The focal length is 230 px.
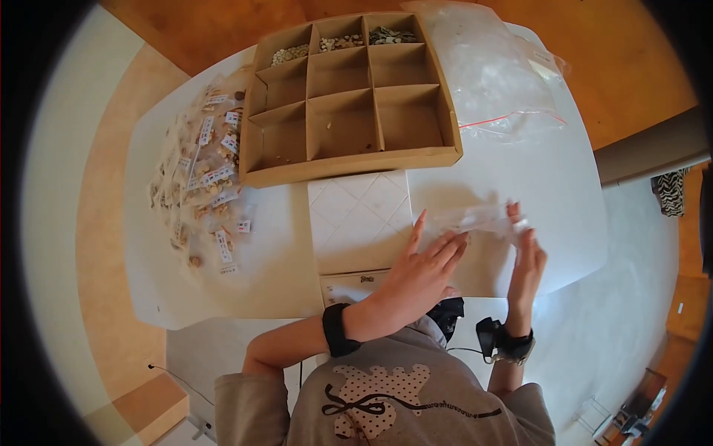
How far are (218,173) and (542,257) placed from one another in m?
0.452

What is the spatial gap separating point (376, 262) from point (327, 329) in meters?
0.104

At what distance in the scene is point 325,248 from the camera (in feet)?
0.942

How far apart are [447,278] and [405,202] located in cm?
10.6

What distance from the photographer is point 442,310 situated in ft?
1.508

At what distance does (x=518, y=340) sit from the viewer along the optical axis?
23.9 cm

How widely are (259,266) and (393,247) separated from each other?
0.207 meters

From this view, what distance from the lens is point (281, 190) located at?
0.331 metres

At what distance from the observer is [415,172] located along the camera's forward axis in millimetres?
316

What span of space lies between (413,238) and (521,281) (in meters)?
0.150

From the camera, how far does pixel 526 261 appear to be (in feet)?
0.739

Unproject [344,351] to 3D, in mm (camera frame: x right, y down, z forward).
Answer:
(-27, 138, 216)

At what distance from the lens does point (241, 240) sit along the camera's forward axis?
1.024 ft

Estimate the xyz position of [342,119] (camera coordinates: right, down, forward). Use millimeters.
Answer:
(-41, -153, 316)

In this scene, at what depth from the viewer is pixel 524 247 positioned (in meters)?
0.230

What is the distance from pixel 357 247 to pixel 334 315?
0.295 ft

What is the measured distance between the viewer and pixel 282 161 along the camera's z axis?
31.9cm

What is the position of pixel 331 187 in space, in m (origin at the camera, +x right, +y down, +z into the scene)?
(-0.050, -0.045, 0.291)
